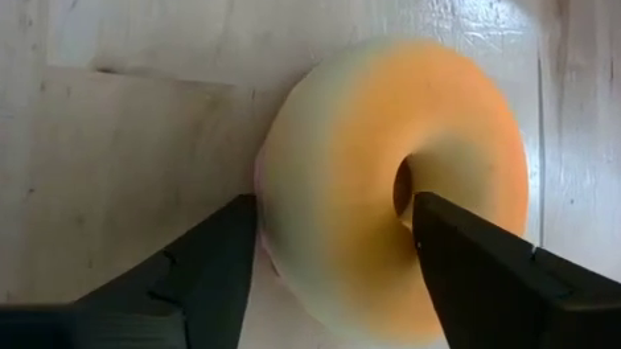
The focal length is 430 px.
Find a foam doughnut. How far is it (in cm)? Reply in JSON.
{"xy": [393, 127], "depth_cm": 10.2}
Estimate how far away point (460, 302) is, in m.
0.084
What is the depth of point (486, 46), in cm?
16.2
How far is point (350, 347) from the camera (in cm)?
12.9
